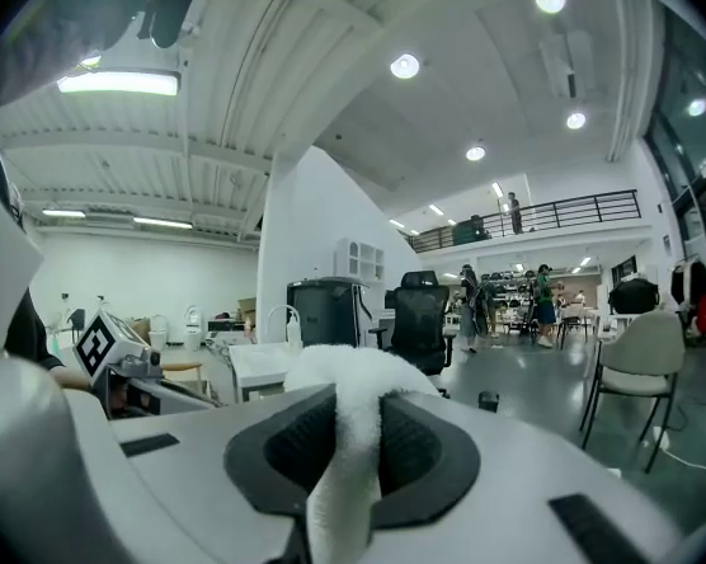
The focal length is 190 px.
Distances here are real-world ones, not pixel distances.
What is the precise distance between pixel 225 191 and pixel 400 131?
4.95 meters

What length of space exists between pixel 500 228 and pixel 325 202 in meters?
5.60

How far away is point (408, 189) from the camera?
22.422ft

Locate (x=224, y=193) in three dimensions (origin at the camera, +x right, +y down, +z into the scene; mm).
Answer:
(-2159, -1494, 2720)

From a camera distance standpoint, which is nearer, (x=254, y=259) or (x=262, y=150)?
(x=262, y=150)

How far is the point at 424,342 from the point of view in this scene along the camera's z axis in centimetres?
156.2

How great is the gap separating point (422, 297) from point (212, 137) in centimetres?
283.1

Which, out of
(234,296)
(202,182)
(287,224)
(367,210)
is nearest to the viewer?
(287,224)

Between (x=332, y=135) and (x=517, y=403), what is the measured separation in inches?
272.44

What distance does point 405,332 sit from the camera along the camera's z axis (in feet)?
5.47

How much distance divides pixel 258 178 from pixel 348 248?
1722 millimetres

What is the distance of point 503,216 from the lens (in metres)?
5.10

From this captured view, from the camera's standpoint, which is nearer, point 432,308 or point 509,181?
point 432,308

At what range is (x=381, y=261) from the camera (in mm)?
3667

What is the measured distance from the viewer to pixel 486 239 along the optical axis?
5402mm

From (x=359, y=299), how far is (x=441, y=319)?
73.9 centimetres

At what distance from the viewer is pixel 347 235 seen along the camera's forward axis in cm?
332.0

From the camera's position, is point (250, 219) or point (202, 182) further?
point (250, 219)

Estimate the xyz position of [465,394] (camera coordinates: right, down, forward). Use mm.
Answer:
(1071, 1066, 1494)

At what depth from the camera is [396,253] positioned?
4.29 meters

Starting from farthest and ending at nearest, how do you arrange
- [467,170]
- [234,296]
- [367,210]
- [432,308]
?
[467,170] → [234,296] → [367,210] → [432,308]

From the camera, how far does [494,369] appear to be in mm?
2067

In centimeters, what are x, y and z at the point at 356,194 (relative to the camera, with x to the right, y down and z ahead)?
(6.0, -174.2, 365.0)
